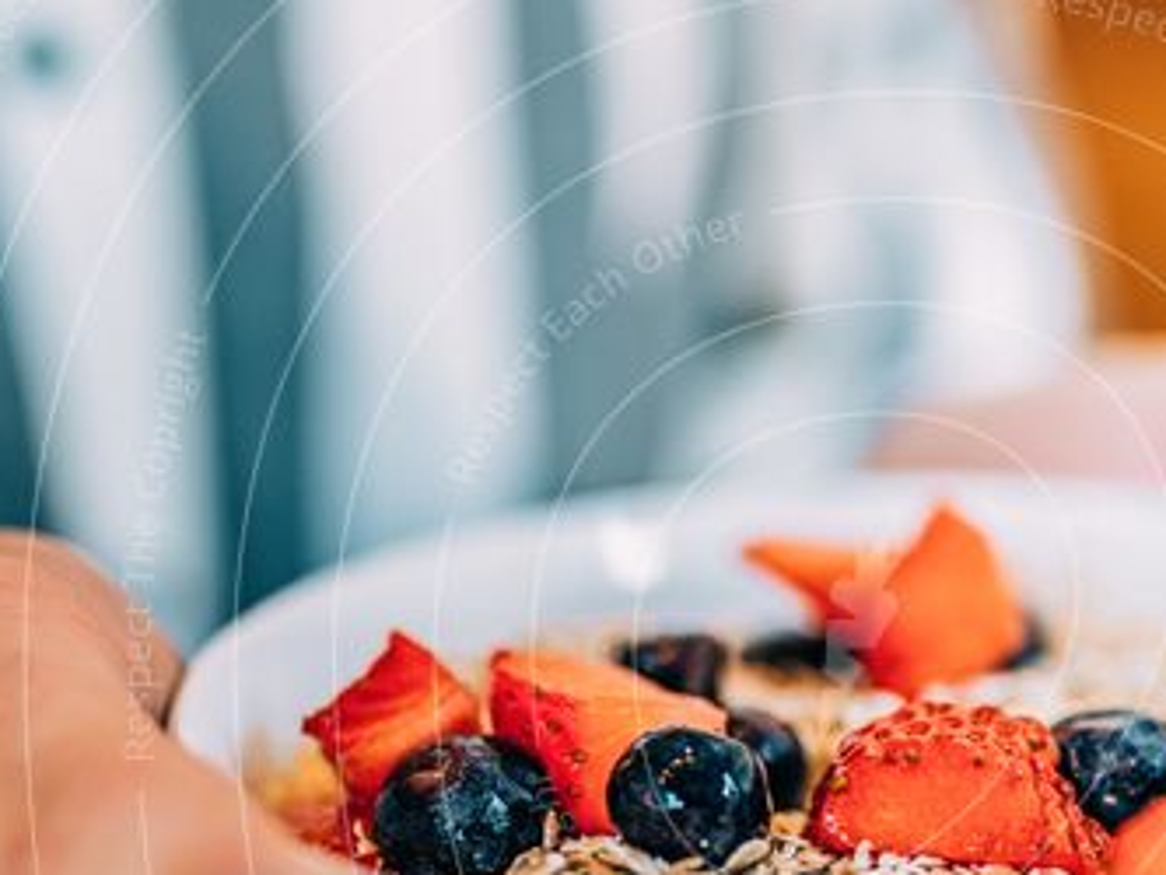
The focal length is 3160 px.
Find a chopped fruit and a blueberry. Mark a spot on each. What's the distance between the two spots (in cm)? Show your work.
Chopped fruit: at (954, 792), depth ≈ 34.3 cm
Blueberry: at (460, 810), depth ≈ 33.9 cm
Offset in the image plane ≈ 5.3 cm
Depth offset = 34.3 − 33.9 = 0.4 cm
Straight-line distance = √(offset in the image plane² + depth offset²) = √(5.3² + 0.4²) = 5.3 cm
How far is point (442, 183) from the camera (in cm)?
41.0
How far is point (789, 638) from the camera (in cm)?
39.6
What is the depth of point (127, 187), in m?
0.394
